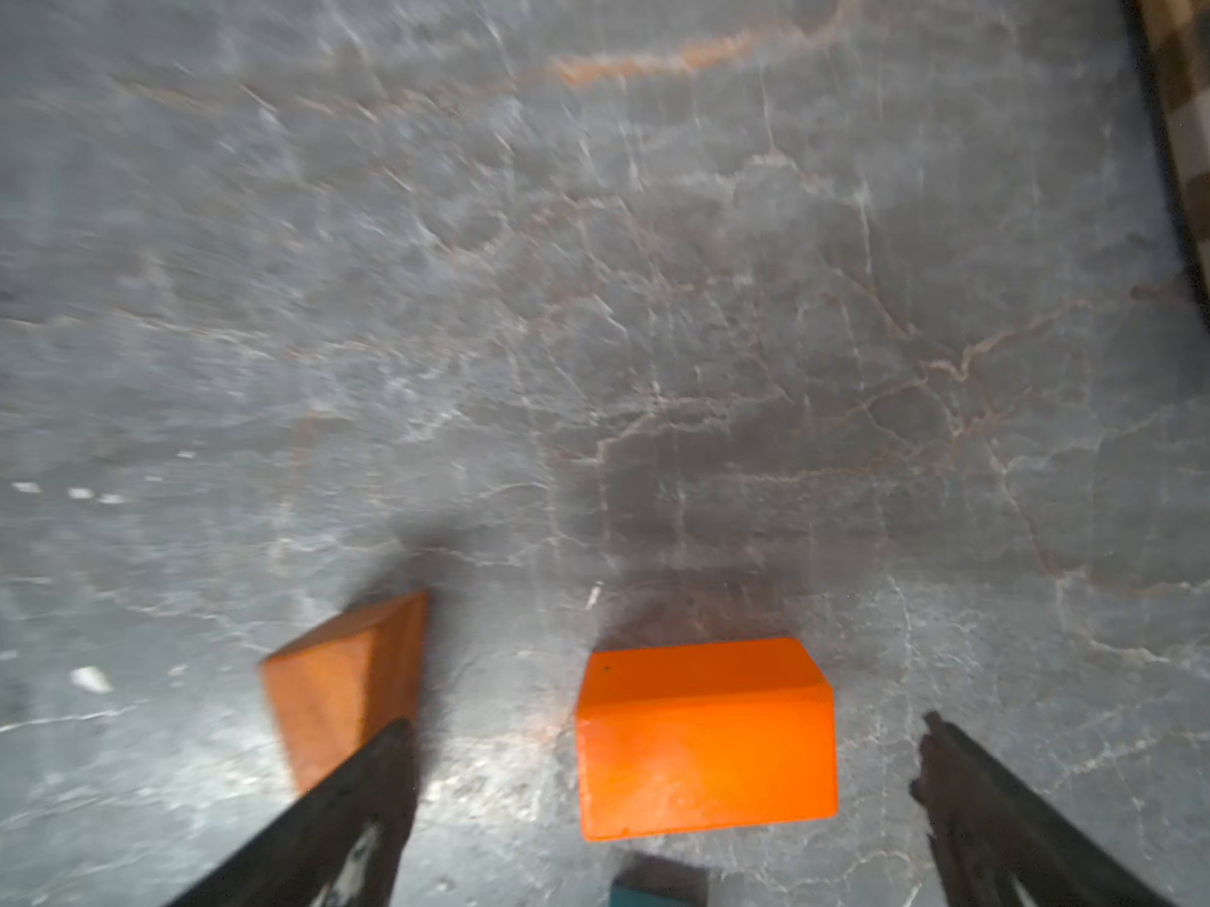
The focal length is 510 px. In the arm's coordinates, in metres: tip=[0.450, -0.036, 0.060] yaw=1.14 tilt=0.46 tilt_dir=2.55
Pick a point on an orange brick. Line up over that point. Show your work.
Orange brick: pixel (702, 725)
Where the gripper would land: (674, 681)
Error right in the picture ≈ 0.006 m
Error up in the picture ≈ -0.008 m
Picture right, in the arm's axes = (cos(yaw), sin(yaw)) = (cos(1.14), sin(1.14)) = (0.418, 0.909)
Picture up, in the arm's axes = (-sin(yaw), cos(yaw)) = (-0.909, 0.418)
Move = error right * picture right + error up * picture up = 0.006 * (0.418, 0.909) + (-0.008) * (-0.909, 0.418) = (0.010, 0.002) m
New position = tip + move = (0.450, -0.036) + (0.010, 0.002) = (0.460, -0.034) m
Length of the move = sqrt(0.010^2 + 0.002^2) = 0.010 m
Lined up to begin with (within 0.02 m)? 0.010 < 0.02, so yes
